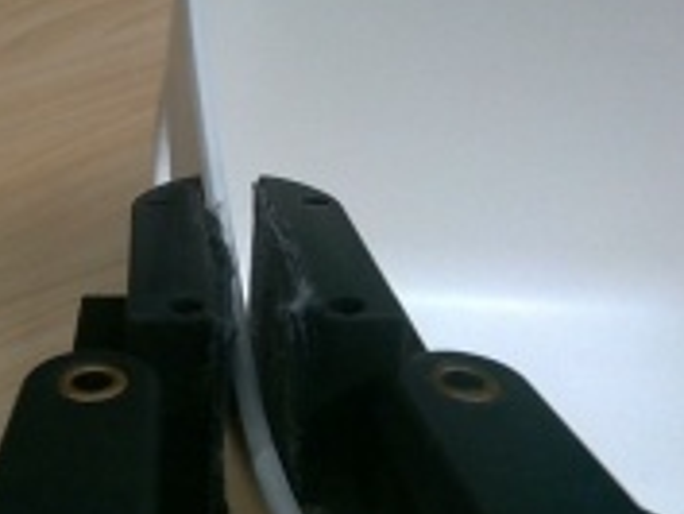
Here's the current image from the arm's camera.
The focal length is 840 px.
(1) what is distance of point (256,141) to the camera
(Unit: millimeters)
Solution: 218 millimeters
(2) Point (392,226) from point (229,504), distance in millimeters?
Solution: 172 millimeters
(3) What is the depth value of point (372,500) in millimeters?
Solution: 80 millimeters
(4) Give me the range from the camera to point (589,226). (Unit: millimeters)
Solution: 265 millimeters
(5) Estimate the camera's range to point (144,403). (Unit: millimeters)
Solution: 67 millimeters
(6) whats closer to the camera point (392,226) or point (229,504)
Solution: point (229,504)
